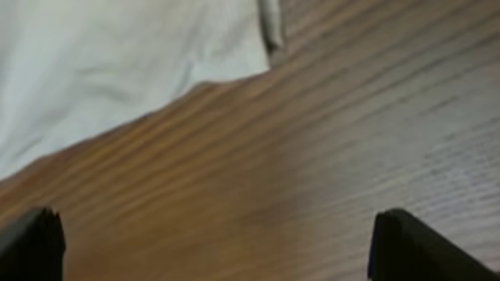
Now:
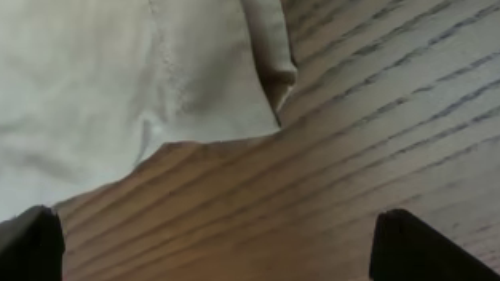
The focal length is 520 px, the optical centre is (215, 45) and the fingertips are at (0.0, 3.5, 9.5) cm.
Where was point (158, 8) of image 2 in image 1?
out of view
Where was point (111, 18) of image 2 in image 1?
out of view
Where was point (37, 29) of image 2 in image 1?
[126, 2]
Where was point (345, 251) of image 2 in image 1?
[306, 183]
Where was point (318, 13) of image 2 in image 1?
[299, 8]
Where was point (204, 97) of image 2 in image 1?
[227, 46]
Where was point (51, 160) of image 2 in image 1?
[118, 91]
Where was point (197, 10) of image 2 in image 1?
out of view
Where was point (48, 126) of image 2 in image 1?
[120, 68]
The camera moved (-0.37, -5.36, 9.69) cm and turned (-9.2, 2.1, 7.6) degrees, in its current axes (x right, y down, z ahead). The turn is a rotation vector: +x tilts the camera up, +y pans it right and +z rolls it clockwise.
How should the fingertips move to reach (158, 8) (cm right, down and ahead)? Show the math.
Match in image 1: out of view, so can't triangulate
Depth by eye ≈ 16.4 cm
Right of the camera = (x - centre x) * depth / focal length = (158 - 215) * 16.4 / 520 = -1.8 cm
Down from the camera = (y - centre y) * depth / focal length = (8 - 45) * 16.4 / 520 = -1.2 cm
From the fingertips = (right, down, depth) - fingertips = (-1.8, -1.2, 16.4) - (0.0, 3.5, 9.5) = (-1.8, -4.7, 6.9) cm
Is that point where the fingertips would close? no
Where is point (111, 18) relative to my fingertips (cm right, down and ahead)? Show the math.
Match in image 1: out of view, so can't triangulate
Depth by eye ≈ 17.0 cm
Right of the camera = (x - centre x) * depth / focal length = (111 - 215) * 17.0 / 520 = -3.4 cm
Down from the camera = (y - centre y) * depth / focal length = (18 - 45) * 17.0 / 520 = -0.9 cm
From the fingertips = (right, down, depth) - fingertips = (-3.4, -0.9, 17.0) - (0.0, 3.5, 9.5) = (-3.4, -4.4, 7.5) cm
Is that point where the fingertips would close? no
